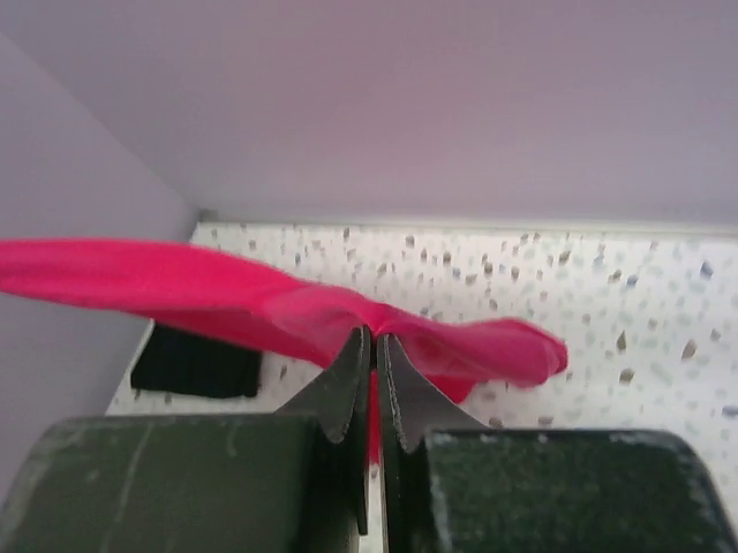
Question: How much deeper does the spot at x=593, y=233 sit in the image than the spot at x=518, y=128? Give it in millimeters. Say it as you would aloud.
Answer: Ninety-five millimetres

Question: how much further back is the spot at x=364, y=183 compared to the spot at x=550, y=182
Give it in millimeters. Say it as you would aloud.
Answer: One hundred twenty millimetres

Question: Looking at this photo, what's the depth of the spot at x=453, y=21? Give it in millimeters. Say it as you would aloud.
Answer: Four hundred seventy-two millimetres

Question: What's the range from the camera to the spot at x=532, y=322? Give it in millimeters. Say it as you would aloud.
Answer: Six hundred thirty-nine millimetres

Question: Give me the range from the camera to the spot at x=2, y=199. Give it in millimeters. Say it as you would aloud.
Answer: Six hundred ninety-four millimetres

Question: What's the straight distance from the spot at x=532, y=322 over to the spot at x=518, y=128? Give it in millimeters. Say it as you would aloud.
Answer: Two hundred sixty-three millimetres

